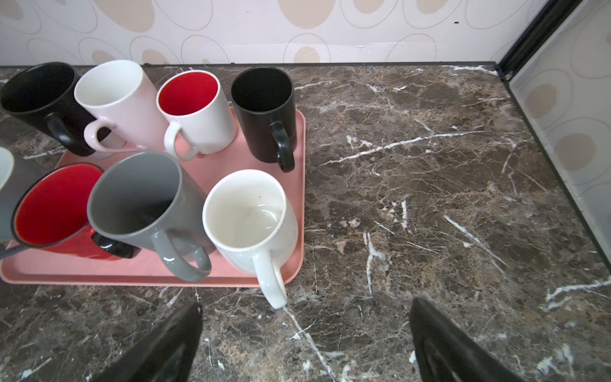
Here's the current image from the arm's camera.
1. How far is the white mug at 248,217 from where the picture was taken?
around 0.292 meters
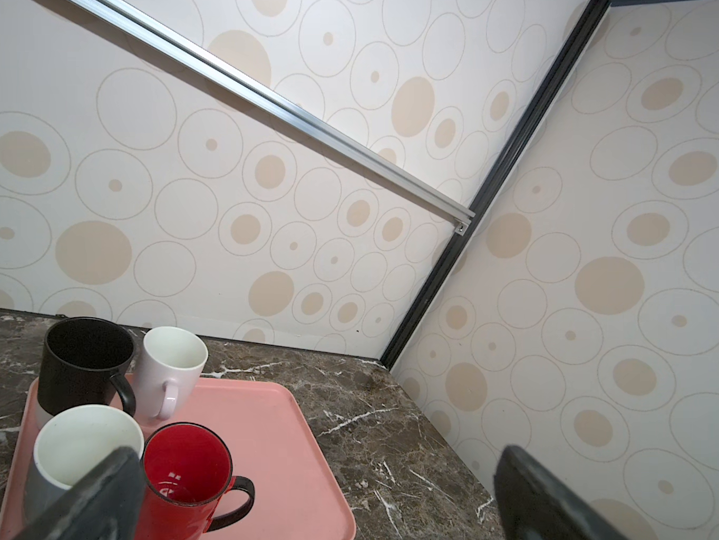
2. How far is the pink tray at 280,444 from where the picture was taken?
around 0.529 meters
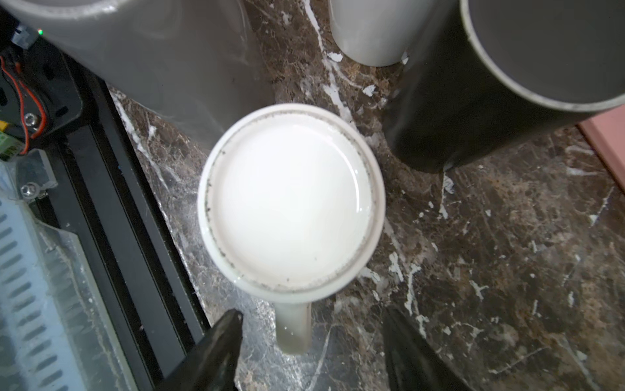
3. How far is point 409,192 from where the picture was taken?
around 0.172 meters
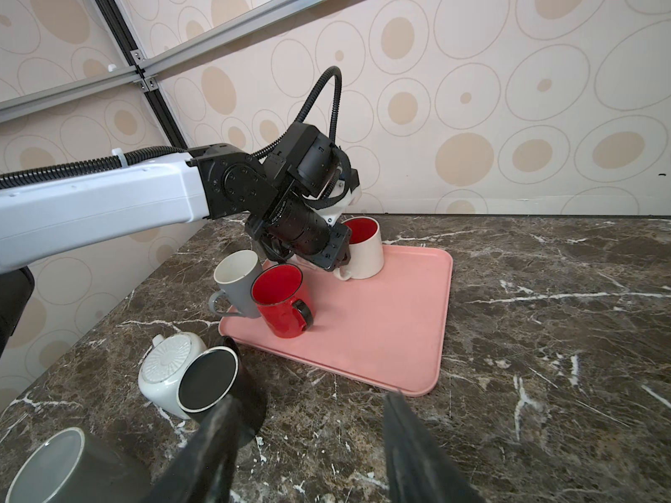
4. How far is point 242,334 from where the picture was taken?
around 0.493 meters
